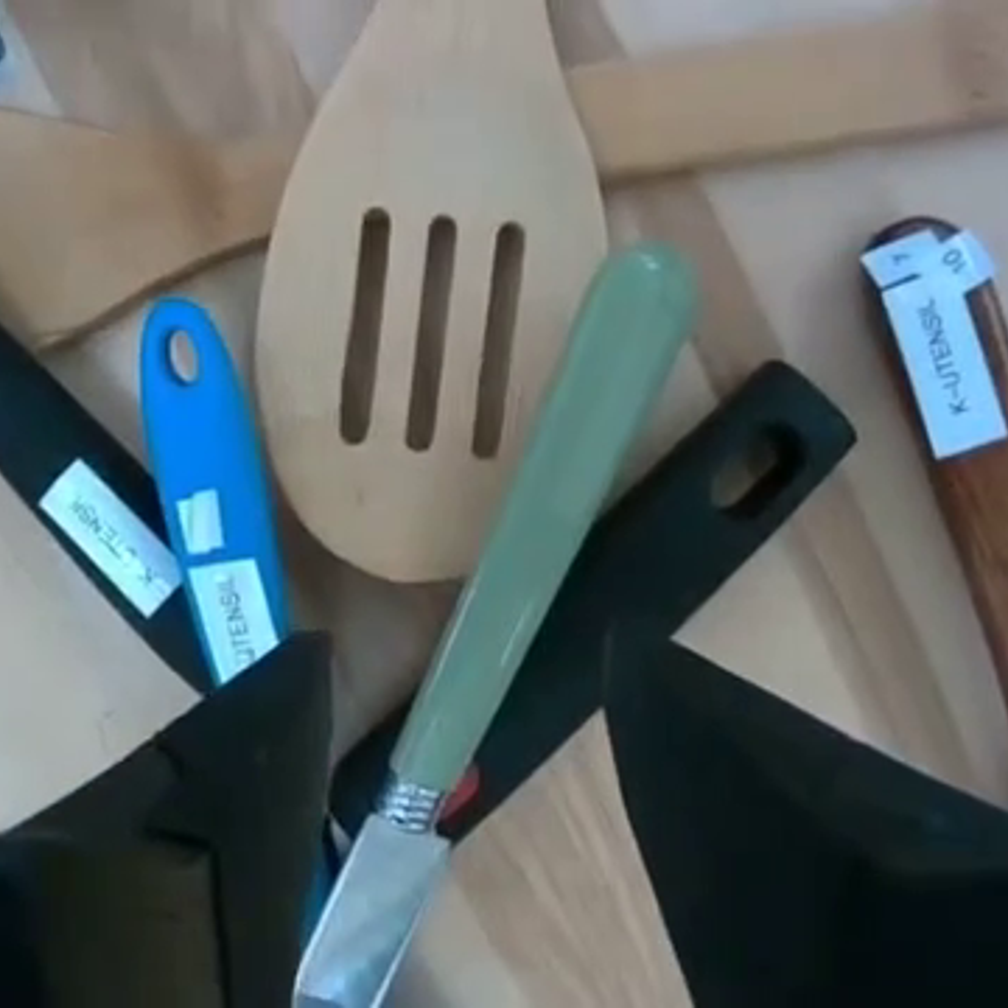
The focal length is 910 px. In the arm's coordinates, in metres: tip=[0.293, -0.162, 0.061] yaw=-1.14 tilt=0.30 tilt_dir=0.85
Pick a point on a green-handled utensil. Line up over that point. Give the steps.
Green-handled utensil: at (539, 519)
Going straight down, the gripper lands at: (490, 606)
Offset right in the picture ≈ 0.008 m
Offset up in the picture ≈ 0.015 m
Picture right, in the arm's axes = (cos(yaw), sin(yaw)) = (cos(-1.14), sin(-1.14)) = (0.418, -0.909)
Picture up, in the arm's axes = (-sin(yaw), cos(yaw)) = (0.909, 0.418)
Move = offset right × picture right + offset up × picture up = 0.008 × (0.418, -0.909) + 0.015 × (0.909, 0.418) = (0.017, -0.001) m
Goal = tip + move = (0.293, -0.162) + (0.017, -0.001) = (0.310, -0.163) m
Length of the move = √(0.017² + (-0.001)²) = 0.017 m
Already lined up (within 0.02 m)? 0.017 < 0.02, so yes
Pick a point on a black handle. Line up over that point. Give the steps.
Black handle: at (670, 547)
Going straight down, the gripper lands at: (490, 606)
Offset right in the picture ≈ 0.031 m
Offset up in the picture ≈ 0.009 m
Picture right, in the arm's axes = (cos(yaw), sin(yaw)) = (cos(-1.14), sin(-1.14)) = (0.418, -0.909)
Picture up, in the arm's axes = (-sin(yaw), cos(yaw)) = (0.909, 0.418)
Move = offset right × picture right + offset up × picture up = 0.031 × (0.418, -0.909) + 0.009 × (0.909, 0.418) = (0.021, -0.024) m
Goal = tip + move = (0.293, -0.162) + (0.021, -0.024) = (0.314, -0.186) m
Length of the move = √(0.021² + (-0.024)²) = 0.032 m
Already lined up (within 0.02 m)? 0.032 ≥ 0.02, so no
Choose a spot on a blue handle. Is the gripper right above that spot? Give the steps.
Blue handle: at (205, 536)
Going straight down, the gripper lands at: (490, 606)
Offset right in the picture ≈ -0.047 m
Offset up in the picture ≈ 0.012 m
Picture right, in the arm's axes = (cos(yaw), sin(yaw)) = (cos(-1.14), sin(-1.14)) = (0.418, -0.909)
Picture up, in the arm's axes = (-sin(yaw), cos(yaw)) = (0.909, 0.418)
Move = offset right × picture right + offset up × picture up = -0.047 × (0.418, -0.909) + 0.012 × (0.909, 0.418) = (-0.009, 0.048) m
Goal = tip + move = (0.293, -0.162) + (-0.009, 0.048) = (0.284, -0.114) m
Length of the move = √((-0.009)² + 0.048²) = 0.049 m
Lined up (within 0.02 m)? 0.049 ≥ 0.02, so no
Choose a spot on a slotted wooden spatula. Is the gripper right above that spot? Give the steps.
Slotted wooden spatula: at (418, 312)
Going straight down, the gripper lands at: (490, 606)
Offset right in the picture ≈ -0.013 m
Offset up in the picture ≈ 0.050 m
Picture right, in the arm's axes = (cos(yaw), sin(yaw)) = (cos(-1.14), sin(-1.14)) = (0.418, -0.909)
Picture up, in the arm's axes = (-sin(yaw), cos(yaw)) = (0.909, 0.418)
Move = offset right × picture right + offset up × picture up = -0.013 × (0.418, -0.909) + 0.050 × (0.909, 0.418) = (0.040, 0.033) m
Goal = tip + move = (0.293, -0.162) + (0.040, 0.033) = (0.333, -0.129) m
Length of the move = √(0.040² + 0.033²) = 0.052 m
Lined up (within 0.02 m)? 0.052 ≥ 0.02, so no
